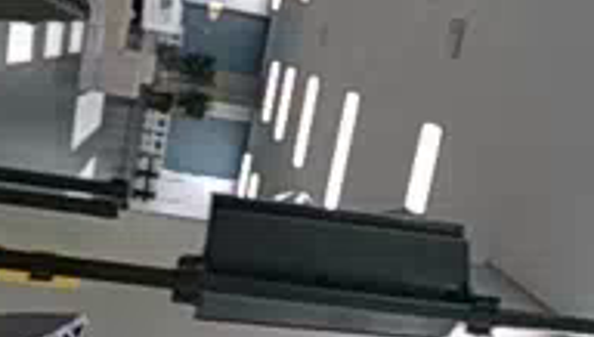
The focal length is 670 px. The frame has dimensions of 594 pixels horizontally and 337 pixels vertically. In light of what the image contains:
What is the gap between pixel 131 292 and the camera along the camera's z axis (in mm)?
2366

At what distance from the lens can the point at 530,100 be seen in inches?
129.32

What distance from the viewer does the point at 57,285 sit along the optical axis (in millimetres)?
2319

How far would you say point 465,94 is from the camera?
407.4 centimetres

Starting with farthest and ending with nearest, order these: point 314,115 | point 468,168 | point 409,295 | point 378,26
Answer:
point 314,115 → point 378,26 → point 468,168 → point 409,295

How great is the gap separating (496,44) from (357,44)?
3.275m

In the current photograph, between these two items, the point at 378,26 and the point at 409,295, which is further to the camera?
the point at 378,26

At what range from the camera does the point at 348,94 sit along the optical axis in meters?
6.861

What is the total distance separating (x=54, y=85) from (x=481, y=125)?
3274mm

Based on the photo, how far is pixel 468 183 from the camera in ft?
12.548

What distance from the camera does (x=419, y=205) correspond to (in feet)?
14.798

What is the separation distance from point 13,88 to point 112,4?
290.5 centimetres

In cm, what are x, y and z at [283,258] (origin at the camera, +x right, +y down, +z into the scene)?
(-3.3, 22.6, 169.3)

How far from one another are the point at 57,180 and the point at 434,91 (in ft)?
9.538

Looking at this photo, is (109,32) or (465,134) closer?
(465,134)

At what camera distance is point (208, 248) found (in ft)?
5.454

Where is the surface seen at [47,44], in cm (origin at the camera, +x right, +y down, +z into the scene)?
(-175.7, -87.8, 477.9)

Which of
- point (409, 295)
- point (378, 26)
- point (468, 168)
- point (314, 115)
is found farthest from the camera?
point (314, 115)

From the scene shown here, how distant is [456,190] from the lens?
3975 millimetres

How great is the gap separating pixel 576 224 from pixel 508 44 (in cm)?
127.2

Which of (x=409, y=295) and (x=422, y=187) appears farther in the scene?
(x=422, y=187)

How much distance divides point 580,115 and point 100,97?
6.073 m

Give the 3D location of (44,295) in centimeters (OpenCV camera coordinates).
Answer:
(-86.2, 43.6, 231.6)
